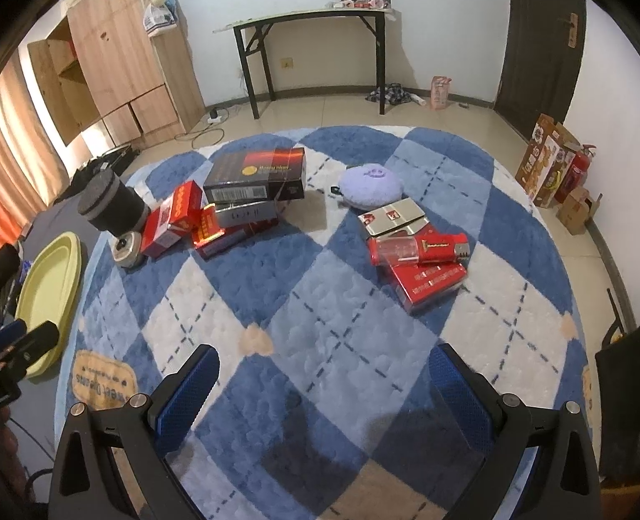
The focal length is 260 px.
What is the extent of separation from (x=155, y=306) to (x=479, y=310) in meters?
0.346

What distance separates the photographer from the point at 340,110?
5.302 ft

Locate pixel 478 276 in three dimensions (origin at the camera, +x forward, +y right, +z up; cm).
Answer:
(21.9, 15.2, -1.4)

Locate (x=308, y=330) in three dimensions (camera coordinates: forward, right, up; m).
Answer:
(0.221, -0.010, -0.060)

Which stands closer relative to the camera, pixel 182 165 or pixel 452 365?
pixel 452 365

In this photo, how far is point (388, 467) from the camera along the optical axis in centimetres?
14.9

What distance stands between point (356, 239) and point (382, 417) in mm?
168

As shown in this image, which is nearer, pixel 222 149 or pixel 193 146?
pixel 222 149

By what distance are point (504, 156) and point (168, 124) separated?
2396 millimetres

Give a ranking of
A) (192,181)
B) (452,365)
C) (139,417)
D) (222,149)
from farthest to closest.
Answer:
(222,149) → (192,181) → (452,365) → (139,417)

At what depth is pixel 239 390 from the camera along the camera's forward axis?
0.200 metres

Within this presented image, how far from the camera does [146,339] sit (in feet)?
0.807

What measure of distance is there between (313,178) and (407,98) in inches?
74.33

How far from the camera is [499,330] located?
189 mm

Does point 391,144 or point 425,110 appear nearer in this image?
point 391,144

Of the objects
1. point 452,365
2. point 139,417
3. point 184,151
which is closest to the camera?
point 139,417

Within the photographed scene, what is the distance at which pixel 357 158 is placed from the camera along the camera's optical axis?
331mm

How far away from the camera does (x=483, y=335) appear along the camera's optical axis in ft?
0.624

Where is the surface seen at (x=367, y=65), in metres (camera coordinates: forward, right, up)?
(1.597, 0.359, 1.511)

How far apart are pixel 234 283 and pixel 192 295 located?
5.4 centimetres

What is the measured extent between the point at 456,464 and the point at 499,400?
145 millimetres

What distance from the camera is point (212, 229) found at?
0.273 metres

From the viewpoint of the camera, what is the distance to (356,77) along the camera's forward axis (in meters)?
1.693
